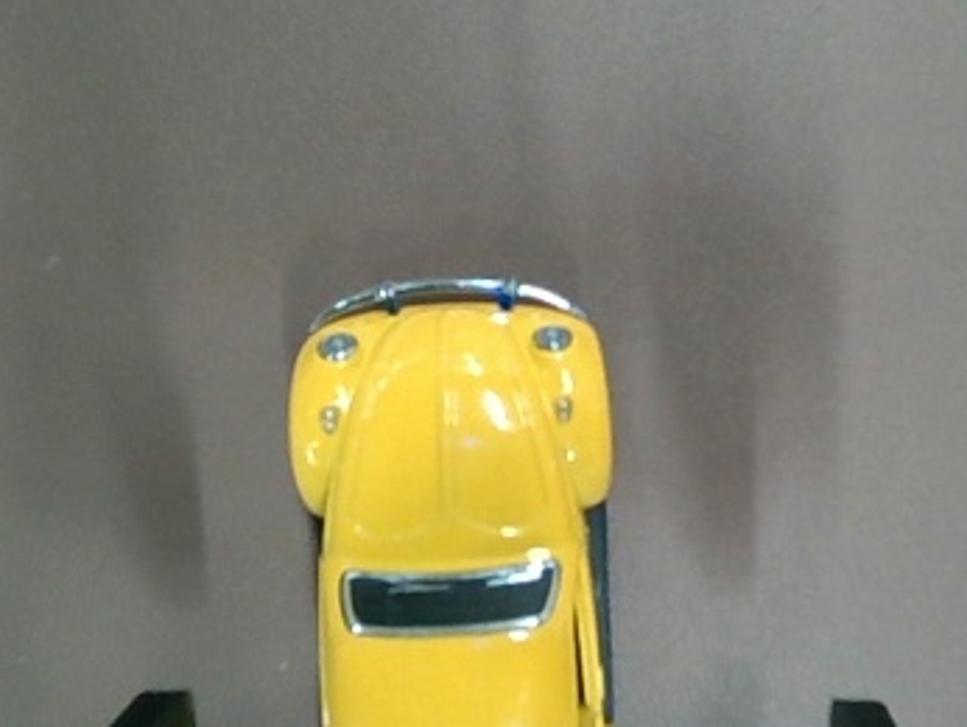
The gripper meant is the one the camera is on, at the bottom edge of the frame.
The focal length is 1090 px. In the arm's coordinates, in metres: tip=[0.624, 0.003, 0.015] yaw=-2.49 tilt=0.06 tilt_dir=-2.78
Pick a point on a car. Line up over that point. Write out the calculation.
Car: at (456, 636)
Where the gripper would land: (522, 722)
Error right in the image ≈ -0.009 m
Error up in the image ≈ 0.022 m
Image right, in the arm's axes = (cos(yaw), sin(yaw)) = (cos(-2.49), sin(-2.49)) = (-0.795, -0.606)
Image up, in the arm's axes = (-sin(yaw), cos(yaw)) = (0.606, -0.795)
Move = error right × image right + error up × image up = -0.009 × (-0.795, -0.606) + 0.022 × (0.606, -0.795) = (0.020, -0.012) m
Goal = tip + move = (0.624, 0.003) + (0.020, -0.012) = (0.644, -0.009) m
Length of the move = √(0.020² + (-0.012)²) = 0.023 m
Already lined up (within 0.02 m)? 0.023 ≥ 0.02, so no
